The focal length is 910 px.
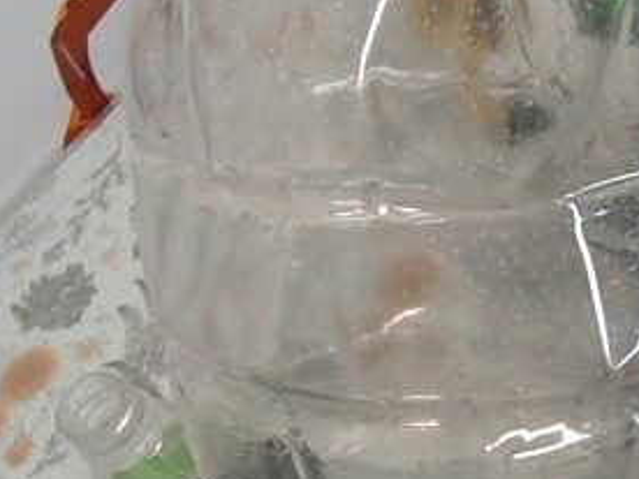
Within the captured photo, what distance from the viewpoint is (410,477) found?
0.098 meters

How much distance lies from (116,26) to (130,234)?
23.6 centimetres

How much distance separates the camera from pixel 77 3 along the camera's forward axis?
784mm

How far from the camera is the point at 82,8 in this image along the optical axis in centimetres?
78.8

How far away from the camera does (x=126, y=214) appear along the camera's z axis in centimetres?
67.8

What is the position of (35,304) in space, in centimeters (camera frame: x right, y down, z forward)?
(-18.8, 4.6, 64.7)

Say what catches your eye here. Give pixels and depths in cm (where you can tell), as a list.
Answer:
- green-tinted bottle (133, 447): 34.7 cm
- colourless bottle (454, 369)

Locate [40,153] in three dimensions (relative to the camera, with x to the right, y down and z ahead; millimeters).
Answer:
(-221, -66, 790)

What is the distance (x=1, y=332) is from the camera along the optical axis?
64.2cm

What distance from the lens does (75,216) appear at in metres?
0.697

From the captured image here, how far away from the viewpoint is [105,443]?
34.5 centimetres

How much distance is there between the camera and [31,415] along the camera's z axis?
581 mm
